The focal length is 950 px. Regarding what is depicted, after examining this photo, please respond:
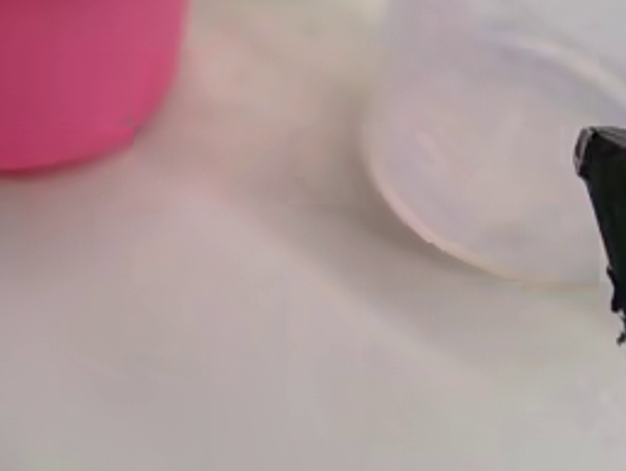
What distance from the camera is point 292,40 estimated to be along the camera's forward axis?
11.64 inches

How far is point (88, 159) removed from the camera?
25.9cm

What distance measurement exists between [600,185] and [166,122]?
0.188 metres

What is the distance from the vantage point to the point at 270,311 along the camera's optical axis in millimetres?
247

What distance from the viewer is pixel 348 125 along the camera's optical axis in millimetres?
280

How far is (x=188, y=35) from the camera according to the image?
293mm

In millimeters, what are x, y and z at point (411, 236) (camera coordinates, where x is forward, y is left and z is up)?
(261, -26, 0)

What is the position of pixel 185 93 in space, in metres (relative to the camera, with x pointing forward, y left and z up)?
(0.280, 0.038, 0.042)

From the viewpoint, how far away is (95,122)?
24.4 cm

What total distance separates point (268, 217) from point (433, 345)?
55 mm

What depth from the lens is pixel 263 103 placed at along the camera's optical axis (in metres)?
0.281

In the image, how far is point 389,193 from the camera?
263 mm

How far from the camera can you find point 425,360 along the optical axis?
243 millimetres

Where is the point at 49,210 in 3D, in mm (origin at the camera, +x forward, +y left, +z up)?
(255, 71, 7)
